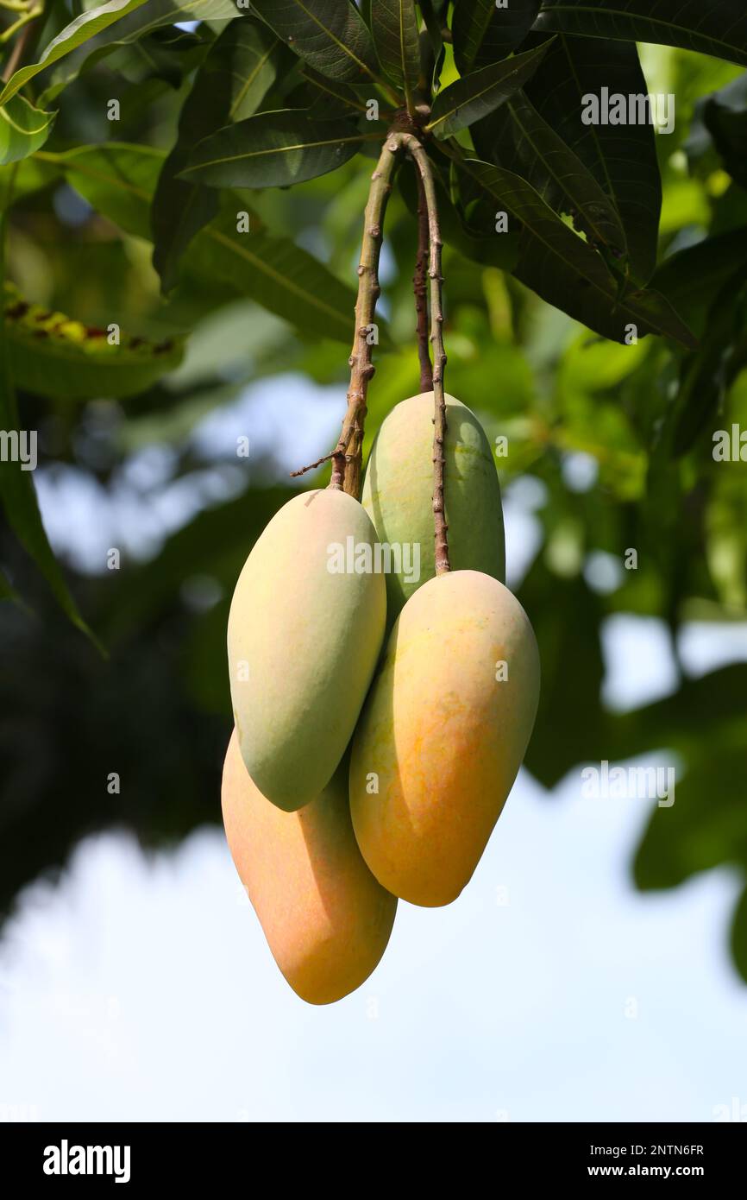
### What's the grasp width for the green mango at (304, 642)?
A) 3.5cm B) 5.6cm
B

### Let me know the length of the branch at (438, 350).
A) 9.3cm B) 60.2cm C) 32.2cm D) 17.3cm
D

### 9cm wide hole, the mango at (444, 735) pass or not
A) No B) Yes
B

### What size is the green mango at (304, 642) along its longest edge?
A) 19.5cm B) 12.1cm
B

